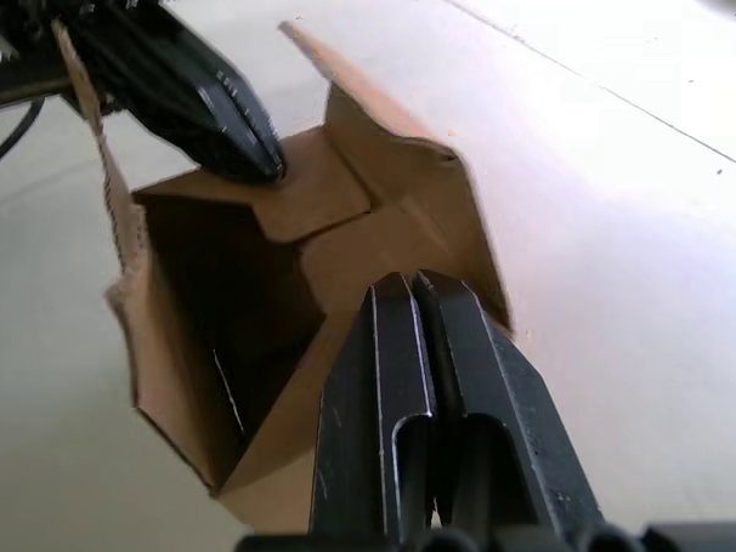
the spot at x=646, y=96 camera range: 24.8 cm
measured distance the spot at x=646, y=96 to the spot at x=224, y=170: 22.9 cm
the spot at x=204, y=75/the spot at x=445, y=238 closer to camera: The spot at x=445, y=238
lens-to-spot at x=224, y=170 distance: 14.2 cm
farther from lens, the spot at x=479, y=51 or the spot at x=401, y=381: The spot at x=479, y=51
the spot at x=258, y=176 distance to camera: 13.8 cm
